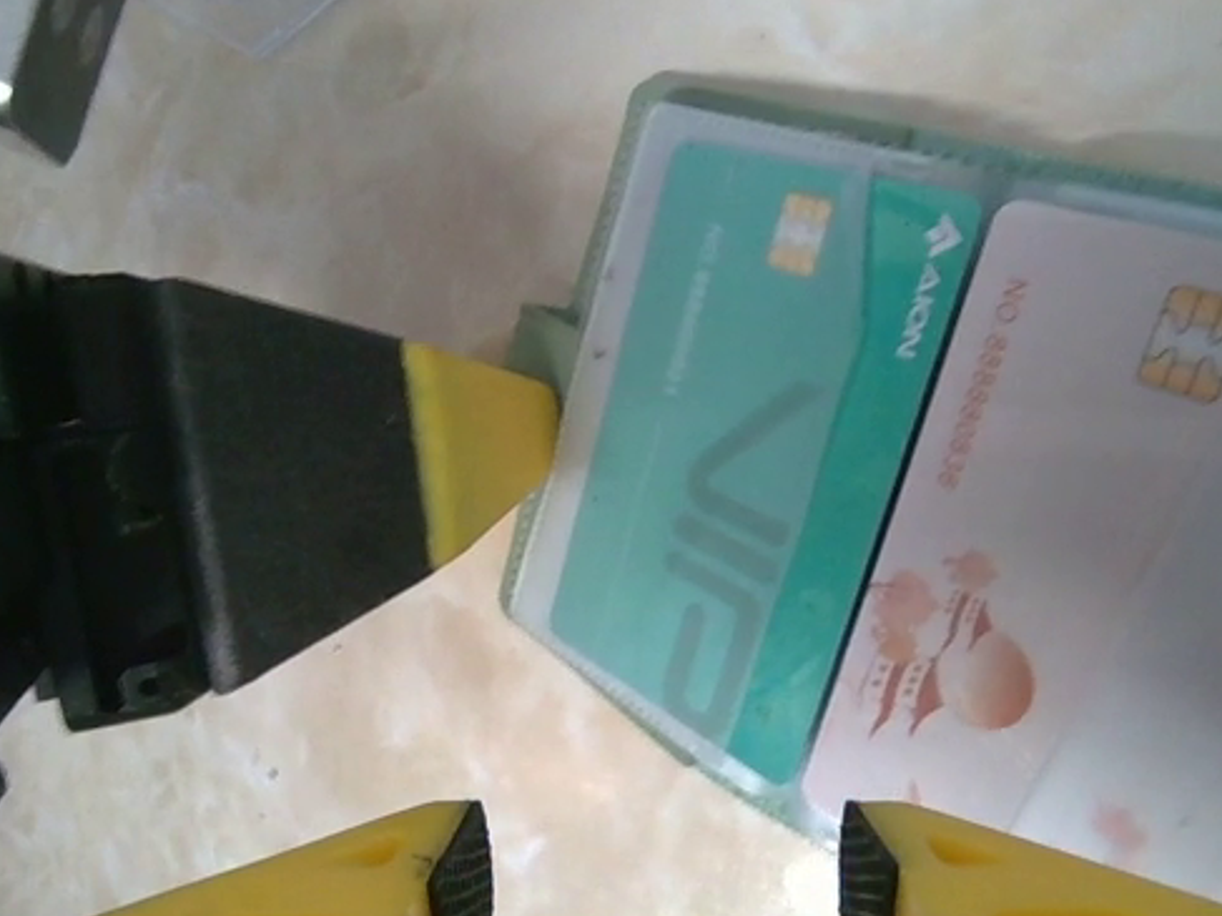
1. How long is the teal credit card at (791,317) in reality? A rough figure will do. Tell me briefly.
The span of the teal credit card at (791,317) along its longest direction is 86 millimetres.
